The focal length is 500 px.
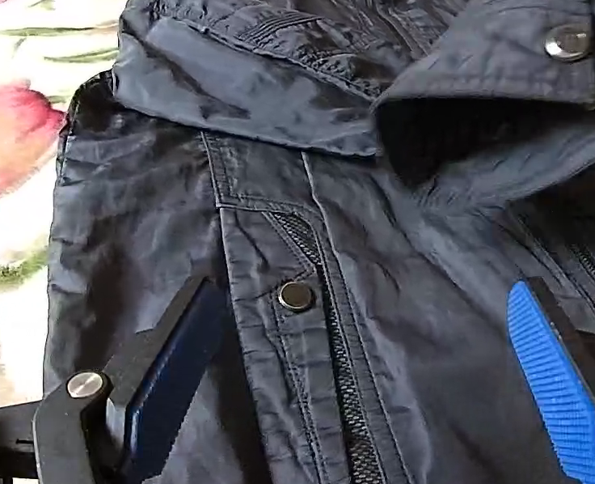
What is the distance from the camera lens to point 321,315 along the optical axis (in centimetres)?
20.6

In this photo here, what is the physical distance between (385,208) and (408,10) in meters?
0.32

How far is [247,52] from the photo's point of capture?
1.133 ft

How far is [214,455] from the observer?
0.497 feet

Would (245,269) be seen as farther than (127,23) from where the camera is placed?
No

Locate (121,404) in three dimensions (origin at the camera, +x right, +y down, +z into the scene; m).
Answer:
(-0.029, 0.027, 0.076)

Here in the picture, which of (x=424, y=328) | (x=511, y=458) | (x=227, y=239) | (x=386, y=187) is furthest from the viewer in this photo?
(x=386, y=187)

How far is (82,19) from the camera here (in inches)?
16.11

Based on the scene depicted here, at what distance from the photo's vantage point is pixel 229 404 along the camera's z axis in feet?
0.55

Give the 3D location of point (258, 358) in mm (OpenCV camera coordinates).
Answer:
(-16, 45, 189)

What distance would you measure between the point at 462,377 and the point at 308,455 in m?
0.07

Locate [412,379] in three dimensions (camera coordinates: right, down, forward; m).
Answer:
(0.042, 0.053, 0.180)

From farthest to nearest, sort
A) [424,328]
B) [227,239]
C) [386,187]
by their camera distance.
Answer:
1. [386,187]
2. [227,239]
3. [424,328]

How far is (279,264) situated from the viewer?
0.23 metres

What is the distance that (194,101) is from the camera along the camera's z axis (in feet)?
0.98

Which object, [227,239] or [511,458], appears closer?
[511,458]

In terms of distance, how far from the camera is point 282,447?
0.16 metres

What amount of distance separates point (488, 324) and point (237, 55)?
0.811 feet

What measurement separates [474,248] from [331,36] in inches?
8.98

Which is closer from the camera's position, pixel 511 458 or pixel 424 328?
pixel 511 458

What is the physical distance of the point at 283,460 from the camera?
155mm

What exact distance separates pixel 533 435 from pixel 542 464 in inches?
0.49

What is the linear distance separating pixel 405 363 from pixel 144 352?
0.400 ft
